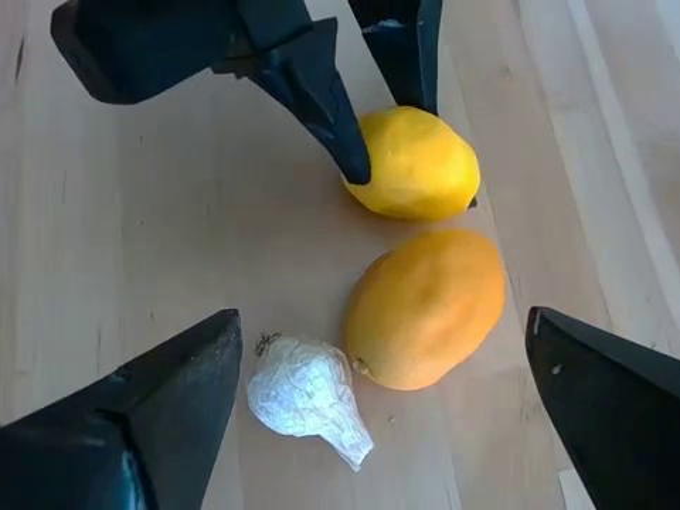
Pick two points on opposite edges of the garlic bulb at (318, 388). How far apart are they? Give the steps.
Physical span ≈ 3.7 cm
Edges: (295, 435), (338, 349)
Span in pixels = √((338 - 295)² + (435 - 349)²) = 96 px
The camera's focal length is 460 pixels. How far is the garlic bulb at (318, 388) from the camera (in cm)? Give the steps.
Depth = focal length × physical span / span in pixels = 460 × 3.7 / 96 = 17.7 cm
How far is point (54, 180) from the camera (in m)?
0.227
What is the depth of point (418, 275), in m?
0.175
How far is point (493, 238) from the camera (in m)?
0.237
